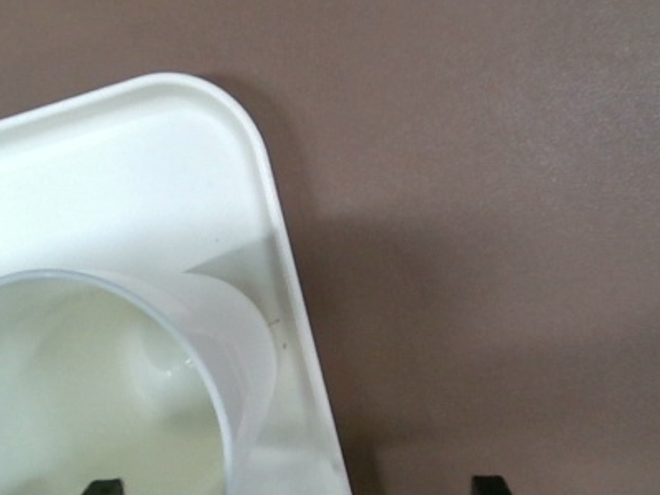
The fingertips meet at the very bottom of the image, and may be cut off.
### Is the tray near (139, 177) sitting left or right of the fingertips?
left

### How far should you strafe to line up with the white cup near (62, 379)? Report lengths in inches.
left 2.9

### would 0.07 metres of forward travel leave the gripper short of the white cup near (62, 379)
no

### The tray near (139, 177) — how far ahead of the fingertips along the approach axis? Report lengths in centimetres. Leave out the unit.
5.9

